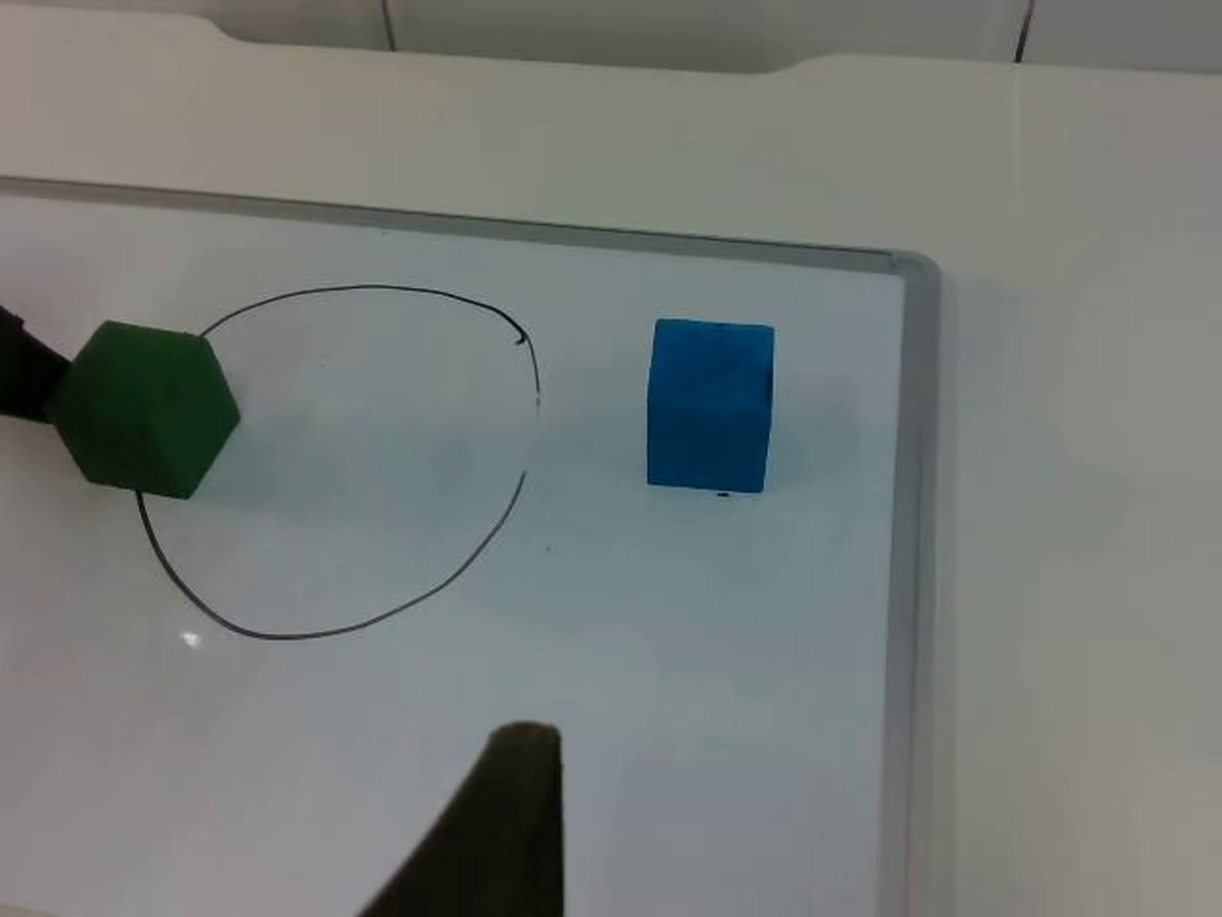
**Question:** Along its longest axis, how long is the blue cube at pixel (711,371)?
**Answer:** about 67 mm

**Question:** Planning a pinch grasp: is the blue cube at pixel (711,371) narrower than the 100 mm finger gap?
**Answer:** yes

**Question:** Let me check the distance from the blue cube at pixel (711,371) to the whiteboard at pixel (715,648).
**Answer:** about 108 mm

